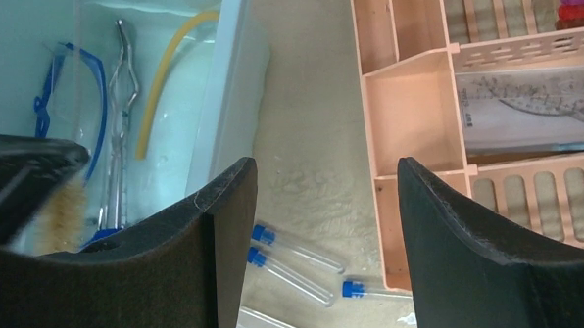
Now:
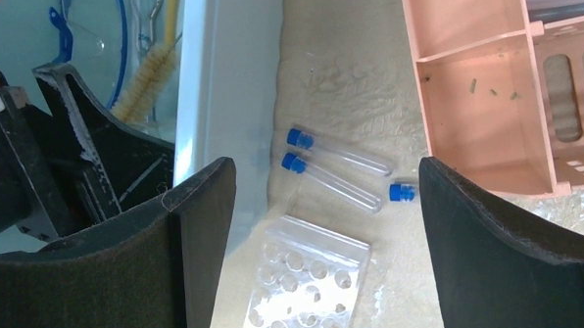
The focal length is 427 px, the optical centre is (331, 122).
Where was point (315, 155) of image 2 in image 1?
[275, 250]
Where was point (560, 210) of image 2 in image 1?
hidden
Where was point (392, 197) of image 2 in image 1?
[344, 293]
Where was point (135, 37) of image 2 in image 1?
[110, 125]
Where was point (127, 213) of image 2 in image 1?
on the gripper
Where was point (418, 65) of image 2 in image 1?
[375, 180]
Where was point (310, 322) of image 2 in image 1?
out of view
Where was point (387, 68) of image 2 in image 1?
[346, 176]
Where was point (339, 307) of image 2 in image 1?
out of view
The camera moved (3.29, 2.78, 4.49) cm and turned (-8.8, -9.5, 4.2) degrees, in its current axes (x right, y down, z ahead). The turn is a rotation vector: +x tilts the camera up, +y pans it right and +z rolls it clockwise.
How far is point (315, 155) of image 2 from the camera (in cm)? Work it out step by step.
Match in image 1: (275, 250)
Lens distortion: small
Without the rotation = (275, 250) rotated by (8.8, 9.5, -4.2) degrees = (354, 182)
Disparity in x = 354 - 315 = 39 px
Pixels from centre = 354 - 331 = 23 px
Depth = (focal length * move right - pixels from centre * move ahead) / disparity = (427 * 3.29 - 23 * 4.49) / 39 = (1404.83 - 103.27) / 39 = 1301.56 / 39 = 33.4 cm
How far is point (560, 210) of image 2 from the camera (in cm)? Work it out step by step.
Match in image 1: hidden, so can't triangulate
Estimated depth ~ 28.9 cm
